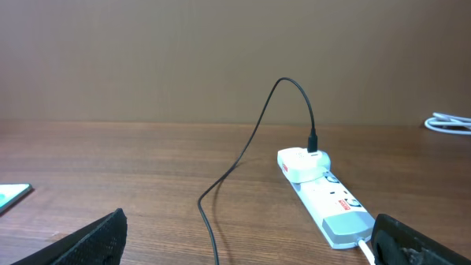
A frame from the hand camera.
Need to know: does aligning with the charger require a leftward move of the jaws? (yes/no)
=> no
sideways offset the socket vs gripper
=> right by 10.0 centimetres
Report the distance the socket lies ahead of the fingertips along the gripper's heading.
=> 20.8 centimetres
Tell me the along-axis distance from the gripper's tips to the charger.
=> 24.2 centimetres
